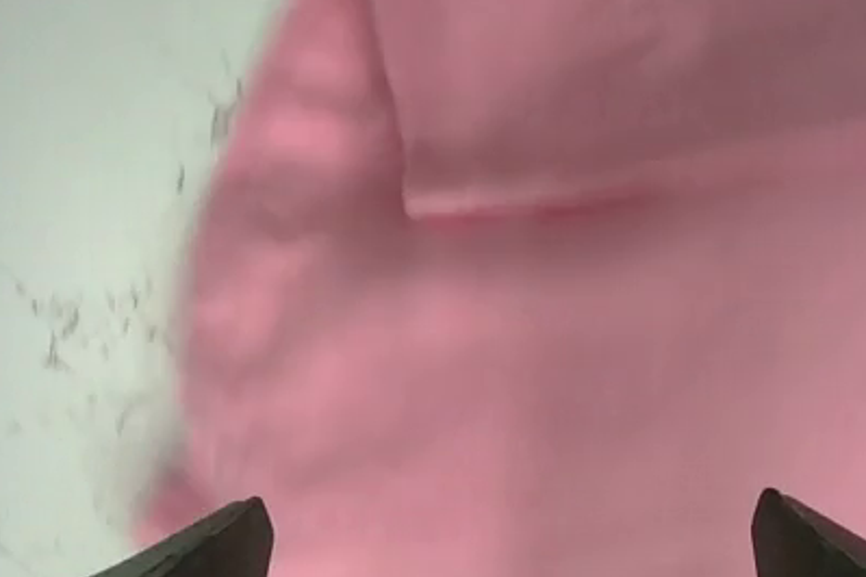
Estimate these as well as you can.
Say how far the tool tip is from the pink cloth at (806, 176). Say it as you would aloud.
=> Seventeen centimetres.
